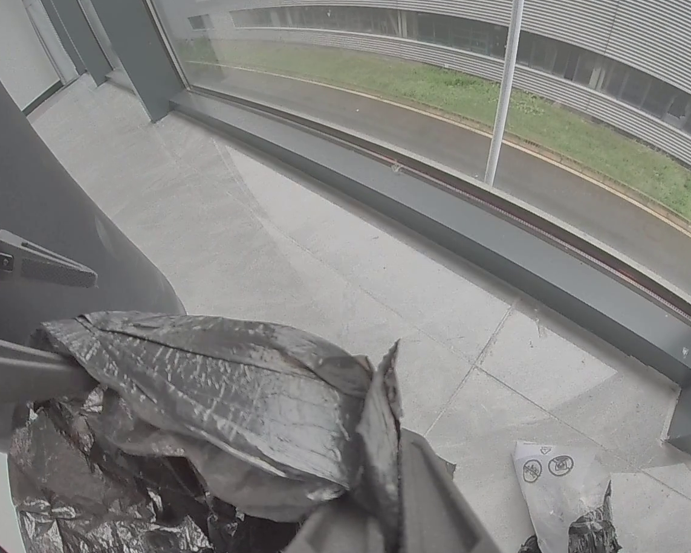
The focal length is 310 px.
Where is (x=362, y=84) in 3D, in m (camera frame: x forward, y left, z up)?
(0.447, -0.020, 0.300)

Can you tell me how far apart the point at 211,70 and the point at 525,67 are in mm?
814

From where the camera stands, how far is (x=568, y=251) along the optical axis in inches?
13.74

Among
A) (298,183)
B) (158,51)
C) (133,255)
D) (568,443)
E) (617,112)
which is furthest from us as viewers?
(158,51)

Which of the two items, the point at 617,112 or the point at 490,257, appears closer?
the point at 617,112

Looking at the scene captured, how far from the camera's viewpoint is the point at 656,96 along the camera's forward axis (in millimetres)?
176

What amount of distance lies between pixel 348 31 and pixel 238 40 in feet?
1.110

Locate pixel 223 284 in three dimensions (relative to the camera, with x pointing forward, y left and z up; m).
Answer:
(0.492, 0.195, -0.013)

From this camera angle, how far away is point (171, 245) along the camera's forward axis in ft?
1.867

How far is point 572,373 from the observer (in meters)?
0.314

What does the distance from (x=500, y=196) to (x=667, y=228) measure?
225mm

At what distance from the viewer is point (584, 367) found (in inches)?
12.32

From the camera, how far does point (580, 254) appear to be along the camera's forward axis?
1.126 feet

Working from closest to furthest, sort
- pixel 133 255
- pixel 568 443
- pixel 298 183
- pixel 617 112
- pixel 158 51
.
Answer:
pixel 617 112 → pixel 568 443 → pixel 133 255 → pixel 298 183 → pixel 158 51

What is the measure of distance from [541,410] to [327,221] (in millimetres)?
414

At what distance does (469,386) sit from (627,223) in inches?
11.00

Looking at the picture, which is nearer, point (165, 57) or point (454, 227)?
point (454, 227)

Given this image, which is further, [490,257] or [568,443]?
[490,257]

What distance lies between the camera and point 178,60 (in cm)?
83.1

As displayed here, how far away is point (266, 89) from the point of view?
0.643m

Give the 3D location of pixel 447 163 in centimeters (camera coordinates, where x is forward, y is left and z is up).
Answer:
(44.2, -15.1, 17.1)

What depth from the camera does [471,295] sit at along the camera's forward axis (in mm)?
399

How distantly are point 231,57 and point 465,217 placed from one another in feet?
2.158
